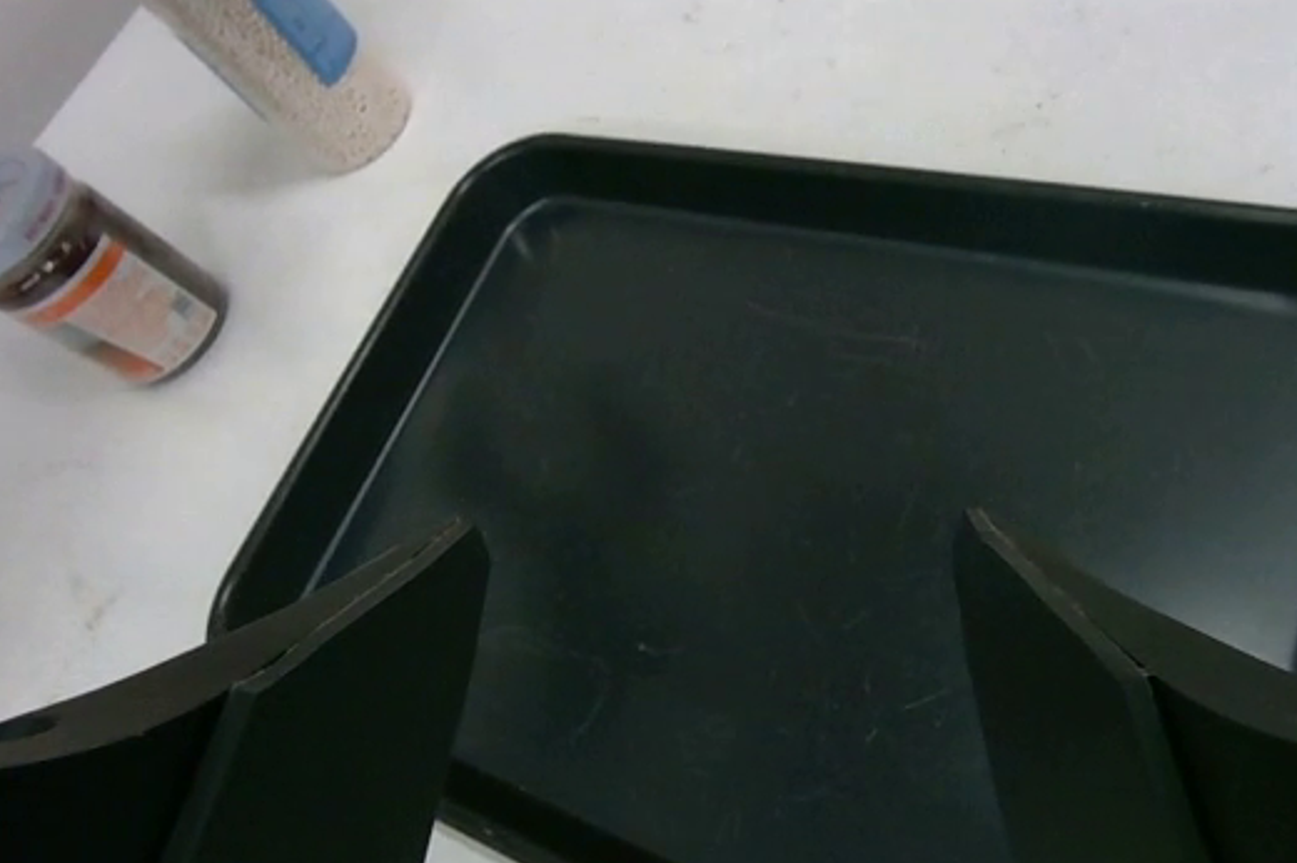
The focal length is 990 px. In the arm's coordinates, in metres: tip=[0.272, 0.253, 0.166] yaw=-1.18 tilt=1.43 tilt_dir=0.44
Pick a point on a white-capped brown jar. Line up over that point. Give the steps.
White-capped brown jar: pixel (43, 250)
Going straight down, the gripper lands at: (909, 744)
Gap right in the picture ≈ -0.299 m
Gap up in the picture ≈ 0.189 m
Picture right, in the arm's axes = (cos(yaw), sin(yaw)) = (cos(-1.18), sin(-1.18)) = (0.381, -0.925)
Picture up, in the arm's axes = (-sin(yaw), cos(yaw)) = (0.925, 0.381)
Move = gap right × picture right + gap up × picture up = -0.299 × (0.381, -0.925) + 0.189 × (0.925, 0.381) = (0.061, 0.349) m
Goal = tip + move = (0.272, 0.253) + (0.061, 0.349) = (0.333, 0.602) m
Distance to move = √(0.061² + 0.349²) = 0.354 m
Lined up before moving (within 0.02 m)? 0.354 ≥ 0.02, so no
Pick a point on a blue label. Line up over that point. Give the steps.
Blue label: pixel (288, 1)
Going straight down, the gripper lands at: (909, 744)
Gap right in the picture ≈ -0.214 m
Gap up in the picture ≈ 0.299 m
Picture right, in the arm's axes = (cos(yaw), sin(yaw)) = (cos(-1.18), sin(-1.18)) = (0.381, -0.925)
Picture up, in the arm's axes = (-sin(yaw), cos(yaw)) = (0.925, 0.381)
Move = gap right × picture right + gap up × picture up = -0.214 × (0.381, -0.925) + 0.299 × (0.925, 0.381) = (0.195, 0.312) m
Goal = tip + move = (0.272, 0.253) + (0.195, 0.312) = (0.467, 0.565) m
Distance to move = √(0.195² + 0.312²) = 0.368 m
Lined up before moving (within 0.02 m)? 0.368 ≥ 0.02, so no
